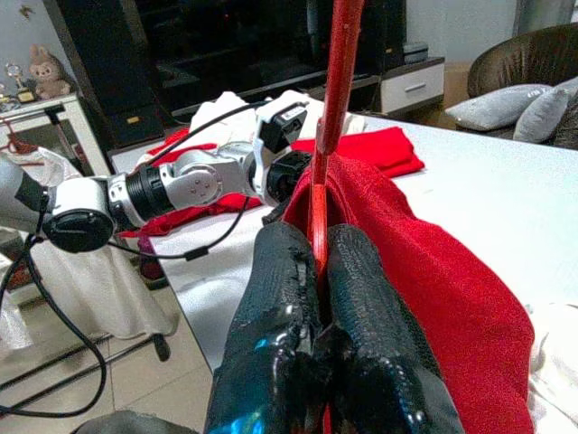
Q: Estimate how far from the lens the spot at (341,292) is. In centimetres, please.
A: The spot at (341,292) sits about 6.7 centimetres away.
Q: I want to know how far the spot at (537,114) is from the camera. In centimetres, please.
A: Roughly 120.1 centimetres from the viewpoint.
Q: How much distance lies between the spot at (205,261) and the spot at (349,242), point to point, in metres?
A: Around 0.459 metres, point to point.
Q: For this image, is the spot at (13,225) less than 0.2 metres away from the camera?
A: no
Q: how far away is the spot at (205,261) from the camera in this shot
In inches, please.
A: Looks like 20.3 inches.
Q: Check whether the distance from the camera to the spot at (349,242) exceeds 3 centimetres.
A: yes
